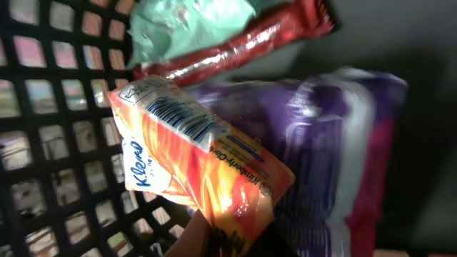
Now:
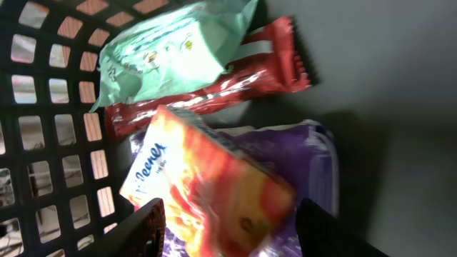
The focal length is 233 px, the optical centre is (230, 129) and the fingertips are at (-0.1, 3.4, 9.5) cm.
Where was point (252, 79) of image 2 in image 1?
[276, 26]
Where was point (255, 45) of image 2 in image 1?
out of view
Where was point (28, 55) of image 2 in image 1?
[63, 22]
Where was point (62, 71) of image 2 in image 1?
[93, 38]
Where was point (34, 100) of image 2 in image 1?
[73, 65]
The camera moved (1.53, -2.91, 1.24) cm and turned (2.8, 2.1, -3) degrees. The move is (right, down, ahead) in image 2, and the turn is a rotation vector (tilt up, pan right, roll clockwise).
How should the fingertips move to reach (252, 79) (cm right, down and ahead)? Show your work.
Match in image 1: (276, 26)
Lens distortion: small
Corrected for the turn = (276, 26) rotated by (-2.8, -2.1, 3) degrees = (271, 42)
Disparity in y = 42 − 79 = -37 px
Pixels from centre = 42 − 129 = -87 px
Depth = (focal length × move down − pixels from centre × move ahead) ÷ disparity = (233 × (-2.91) − (-87) × 1.24) ÷ (-37) = (-678.03 − (-107.88)) ÷ (-37) = -570.15 ÷ (-37) = 15.4 cm
Right of the camera = (x − centre x) × depth ÷ focal length = (252 − 230) × 15.4 ÷ 233 = 1.5 cm
Down from the camera = (y − centre y) × depth ÷ focal length = (79 − 129) × 15.4 ÷ 233 = -3.3 cm
Offset = (right, down, depth) − fingertips = (1.5, -3.3, 15.4) − (-0.1, 3.4, 9.5) = (1.6, -6.7, 5.9) cm
Between the fingers? no
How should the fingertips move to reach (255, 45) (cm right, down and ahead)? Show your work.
Match in image 1: out of view, so can't triangulate
Depth by eye ≈ 15.1 cm
Right of the camera = (x − centre x) × depth ÷ focal length = (255 − 230) × 15.1 ÷ 233 = 1.6 cm
Down from the camera = (y − centre y) × depth ÷ focal length = (45 − 129) × 15.1 ÷ 233 = -5.4 cm
Offset = (right, down, depth) − fingertips = (1.6, -5.4, 15.1) − (-0.1, 3.4, 9.5) = (1.7, -8.8, 5.6) cm
Between the fingers? no
